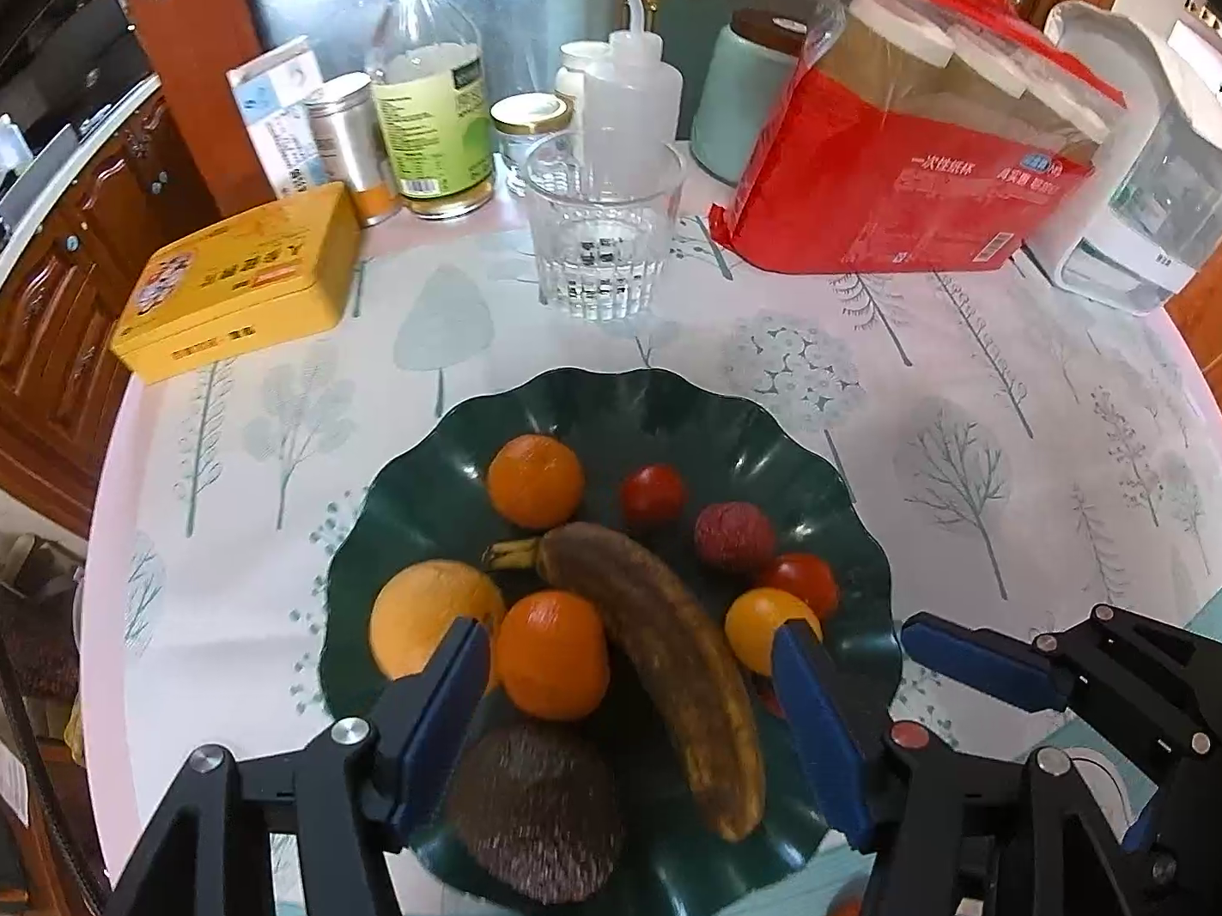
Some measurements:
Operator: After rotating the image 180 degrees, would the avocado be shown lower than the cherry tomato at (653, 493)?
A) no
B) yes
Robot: A
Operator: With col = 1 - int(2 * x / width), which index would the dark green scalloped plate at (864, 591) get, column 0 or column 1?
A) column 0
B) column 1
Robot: A
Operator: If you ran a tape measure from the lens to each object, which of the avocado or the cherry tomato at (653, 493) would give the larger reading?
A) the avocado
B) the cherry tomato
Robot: B
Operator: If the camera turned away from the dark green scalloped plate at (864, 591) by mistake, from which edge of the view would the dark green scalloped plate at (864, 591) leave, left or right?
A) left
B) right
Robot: B
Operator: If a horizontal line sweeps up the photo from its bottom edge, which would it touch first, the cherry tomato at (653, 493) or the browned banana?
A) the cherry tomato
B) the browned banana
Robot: B
